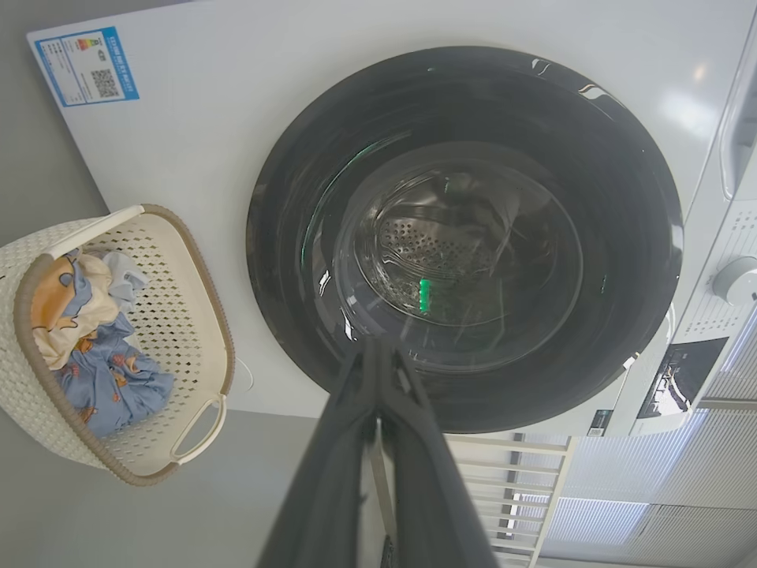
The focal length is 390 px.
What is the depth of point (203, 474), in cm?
71.1
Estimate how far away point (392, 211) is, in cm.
47.0
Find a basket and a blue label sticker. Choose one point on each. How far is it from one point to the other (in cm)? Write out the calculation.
Basket: pixel (177, 318), depth ≈ 54.1 cm
Blue label sticker: pixel (83, 56), depth ≈ 38.0 cm
Difference across the image ≈ 28.3 cm
Depth difference = 54.1 - 38.0 = 16.1 cm
Distance = sqrt(difference across the image^2 + depth difference^2) = sqrt(28.3^2 + 16.1^2) = 32.6 cm
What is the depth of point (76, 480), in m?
0.46
